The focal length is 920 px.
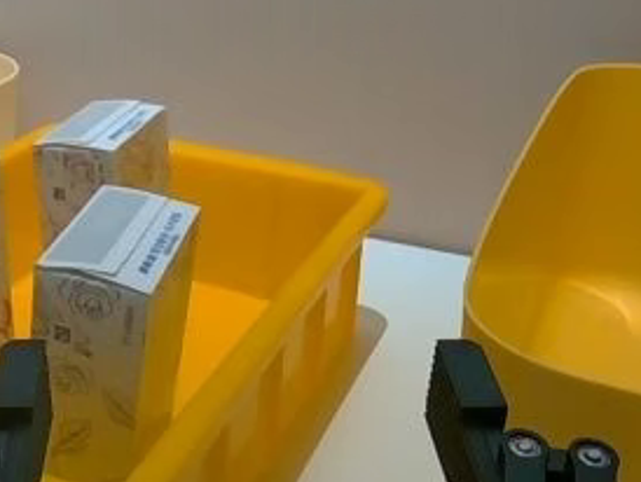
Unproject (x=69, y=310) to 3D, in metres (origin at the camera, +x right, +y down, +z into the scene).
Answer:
(-0.072, 0.020, 0.258)

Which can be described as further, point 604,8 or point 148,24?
point 148,24

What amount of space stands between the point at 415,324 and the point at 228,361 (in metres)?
0.188

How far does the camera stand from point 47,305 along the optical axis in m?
0.258

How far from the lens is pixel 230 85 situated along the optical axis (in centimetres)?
52.4

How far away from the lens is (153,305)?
0.254m

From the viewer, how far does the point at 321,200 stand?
1.381ft

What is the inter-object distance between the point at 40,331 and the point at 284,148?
28.7cm

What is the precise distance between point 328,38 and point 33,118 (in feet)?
0.663

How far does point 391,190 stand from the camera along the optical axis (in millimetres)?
526

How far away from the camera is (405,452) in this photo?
14.50 inches

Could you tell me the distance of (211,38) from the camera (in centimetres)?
51.5

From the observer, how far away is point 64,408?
27.3 centimetres

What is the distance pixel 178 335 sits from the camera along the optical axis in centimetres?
30.3

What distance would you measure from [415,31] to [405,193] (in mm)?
91

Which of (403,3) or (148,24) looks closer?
(403,3)

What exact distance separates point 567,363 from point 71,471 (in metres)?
0.247

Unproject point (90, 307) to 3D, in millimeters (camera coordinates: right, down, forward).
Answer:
(-65, 19, 256)

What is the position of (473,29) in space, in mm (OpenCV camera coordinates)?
(77, -108, 478)

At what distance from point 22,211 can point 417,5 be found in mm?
227
